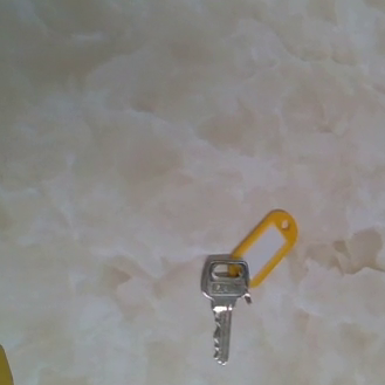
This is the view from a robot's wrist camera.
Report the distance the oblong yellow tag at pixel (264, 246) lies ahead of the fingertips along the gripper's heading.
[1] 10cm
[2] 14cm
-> 2
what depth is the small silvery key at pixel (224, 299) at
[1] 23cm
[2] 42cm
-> 1
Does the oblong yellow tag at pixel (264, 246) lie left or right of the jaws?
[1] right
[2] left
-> 1
